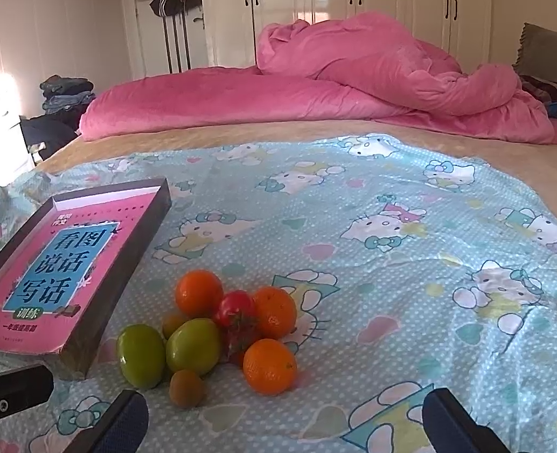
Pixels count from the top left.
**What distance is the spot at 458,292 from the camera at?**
274 mm.

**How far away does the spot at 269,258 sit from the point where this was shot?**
341 mm.

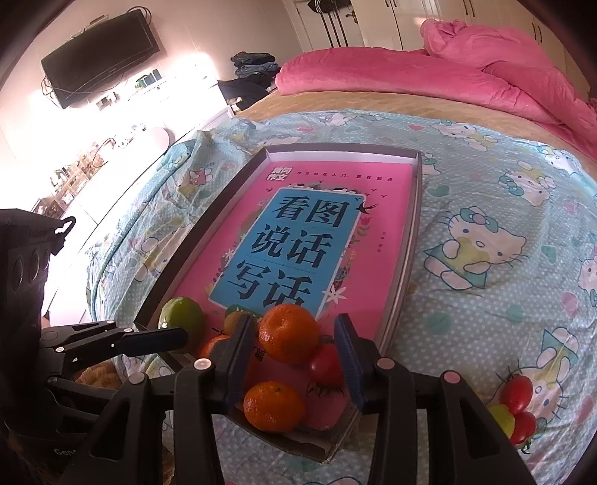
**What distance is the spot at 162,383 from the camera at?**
69 mm.

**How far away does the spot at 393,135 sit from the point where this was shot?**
310 mm.

